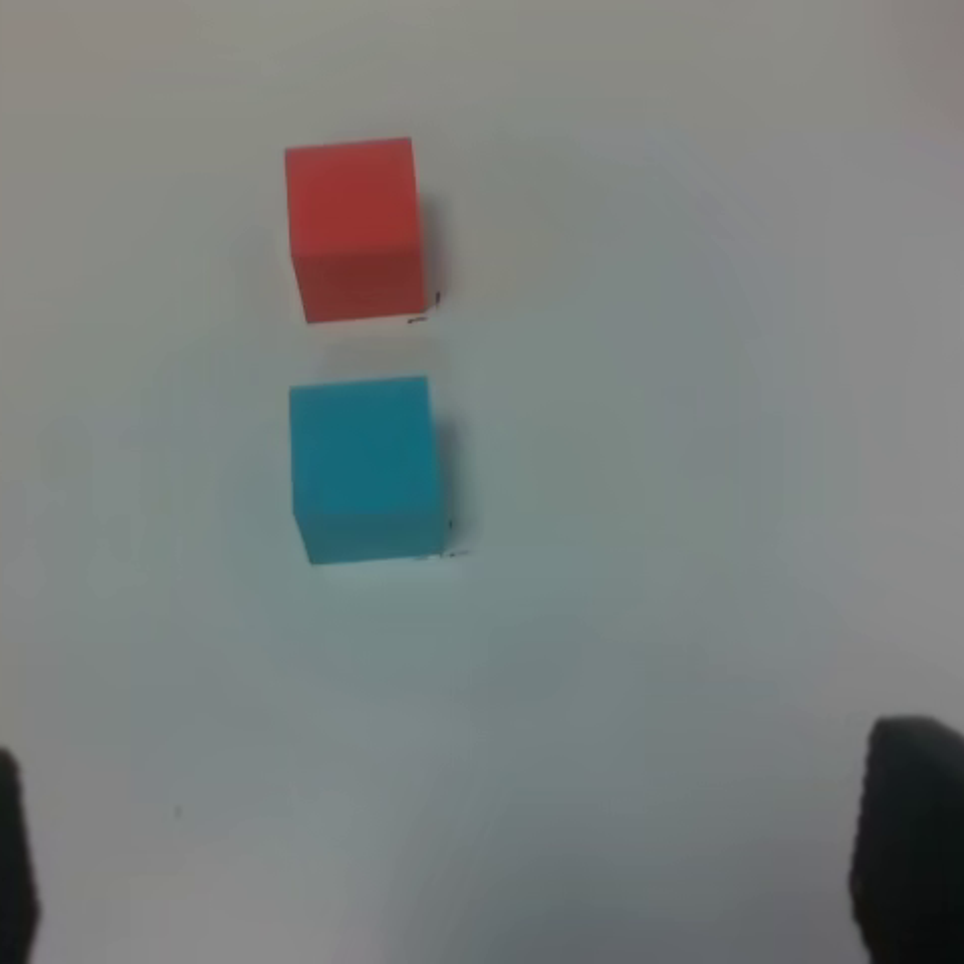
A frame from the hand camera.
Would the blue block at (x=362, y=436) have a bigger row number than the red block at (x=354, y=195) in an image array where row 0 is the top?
yes
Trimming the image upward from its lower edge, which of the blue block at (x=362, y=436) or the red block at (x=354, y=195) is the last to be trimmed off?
the red block
